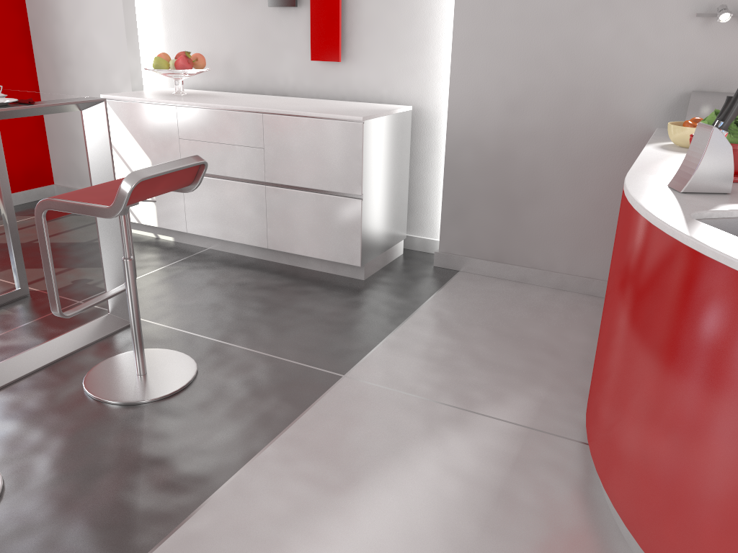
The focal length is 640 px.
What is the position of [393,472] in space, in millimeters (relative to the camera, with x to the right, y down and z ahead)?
(75, 607, 1975)

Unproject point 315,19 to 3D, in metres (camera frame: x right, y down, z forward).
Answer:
(-0.32, -1.52, 3.77)

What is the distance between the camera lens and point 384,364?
2.62m

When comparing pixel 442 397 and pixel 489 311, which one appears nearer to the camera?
pixel 442 397

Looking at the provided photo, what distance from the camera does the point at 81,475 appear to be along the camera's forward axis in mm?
1932

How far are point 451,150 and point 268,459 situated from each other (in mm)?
2079

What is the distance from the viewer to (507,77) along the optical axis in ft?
10.6

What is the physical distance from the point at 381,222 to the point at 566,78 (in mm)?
1199

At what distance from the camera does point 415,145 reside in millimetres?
3792

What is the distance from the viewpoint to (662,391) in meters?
1.47

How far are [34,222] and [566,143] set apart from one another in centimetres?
350

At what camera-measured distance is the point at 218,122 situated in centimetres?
355

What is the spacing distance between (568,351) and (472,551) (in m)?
1.30

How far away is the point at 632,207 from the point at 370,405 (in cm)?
115

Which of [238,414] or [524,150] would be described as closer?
[238,414]

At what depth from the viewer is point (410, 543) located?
1.70 m

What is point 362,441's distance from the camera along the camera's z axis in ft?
6.97

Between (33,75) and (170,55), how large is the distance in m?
1.17

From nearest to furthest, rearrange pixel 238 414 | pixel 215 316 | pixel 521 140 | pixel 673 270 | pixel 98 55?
pixel 673 270, pixel 238 414, pixel 215 316, pixel 521 140, pixel 98 55

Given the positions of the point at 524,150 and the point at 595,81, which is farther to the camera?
the point at 524,150

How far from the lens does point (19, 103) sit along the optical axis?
7.69ft

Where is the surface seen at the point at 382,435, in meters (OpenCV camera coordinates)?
(0.05, 0.54, 2.16)

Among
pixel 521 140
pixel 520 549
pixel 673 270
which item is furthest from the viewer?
pixel 521 140
